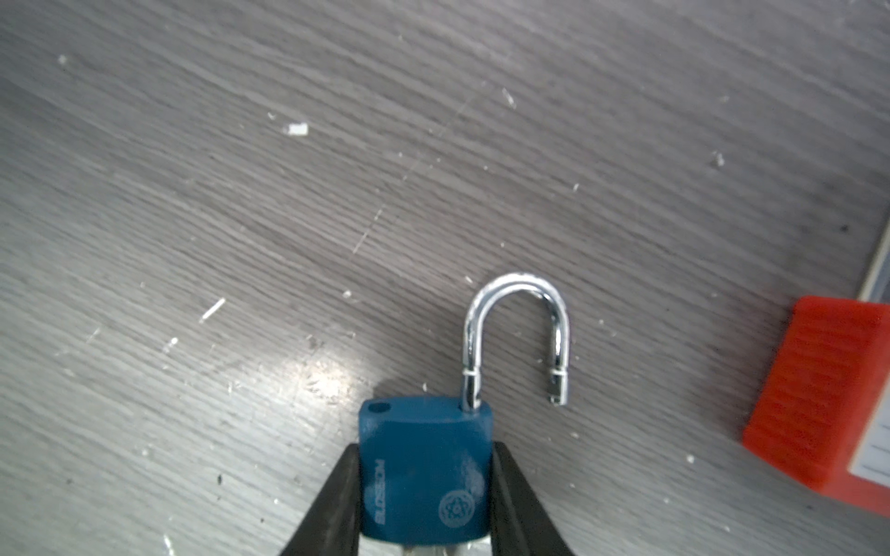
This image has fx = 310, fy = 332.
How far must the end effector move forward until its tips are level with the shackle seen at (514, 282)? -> 1.9 cm or so.
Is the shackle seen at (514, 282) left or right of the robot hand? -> Right for the shackle seen at (514, 282).
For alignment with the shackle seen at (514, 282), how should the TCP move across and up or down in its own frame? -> Go 2.7 cm to the right and 4.6 cm up.
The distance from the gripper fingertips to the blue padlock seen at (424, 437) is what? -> About 1.7 cm.
